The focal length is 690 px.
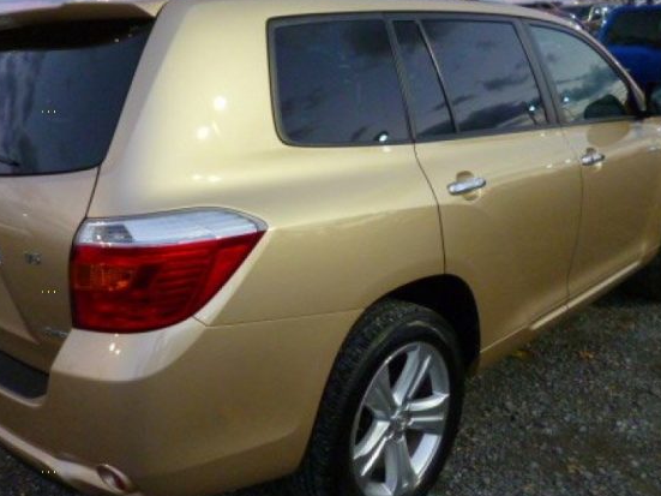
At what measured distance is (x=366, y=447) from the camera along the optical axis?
2344 millimetres

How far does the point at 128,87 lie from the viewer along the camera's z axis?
1.87 metres

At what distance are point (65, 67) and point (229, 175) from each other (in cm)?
67

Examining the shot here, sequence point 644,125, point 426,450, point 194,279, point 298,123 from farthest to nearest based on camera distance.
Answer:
point 644,125, point 426,450, point 298,123, point 194,279

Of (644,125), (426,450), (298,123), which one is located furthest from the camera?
(644,125)

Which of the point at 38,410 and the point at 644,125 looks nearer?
the point at 38,410

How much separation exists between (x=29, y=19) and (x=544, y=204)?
2.07m

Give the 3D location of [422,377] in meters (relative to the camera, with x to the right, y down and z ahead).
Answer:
(0.32, 0.46, 2.49)

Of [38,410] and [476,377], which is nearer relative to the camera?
[38,410]

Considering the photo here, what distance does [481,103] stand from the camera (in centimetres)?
279

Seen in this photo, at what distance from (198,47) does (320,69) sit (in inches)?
18.1

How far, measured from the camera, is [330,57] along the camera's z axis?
227cm

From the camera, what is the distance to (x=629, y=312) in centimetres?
436

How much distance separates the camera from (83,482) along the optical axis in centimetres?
187

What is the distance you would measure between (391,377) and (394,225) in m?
0.57

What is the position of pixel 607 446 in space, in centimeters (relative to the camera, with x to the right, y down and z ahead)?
(114, 82, 298)

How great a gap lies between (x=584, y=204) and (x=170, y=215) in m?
2.14

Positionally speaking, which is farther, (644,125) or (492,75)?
(644,125)

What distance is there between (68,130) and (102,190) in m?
0.30

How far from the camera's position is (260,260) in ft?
6.03

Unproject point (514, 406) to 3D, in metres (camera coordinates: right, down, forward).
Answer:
(0.84, 0.73, 3.30)

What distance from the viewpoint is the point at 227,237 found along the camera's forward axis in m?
1.79

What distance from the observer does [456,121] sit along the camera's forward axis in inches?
104
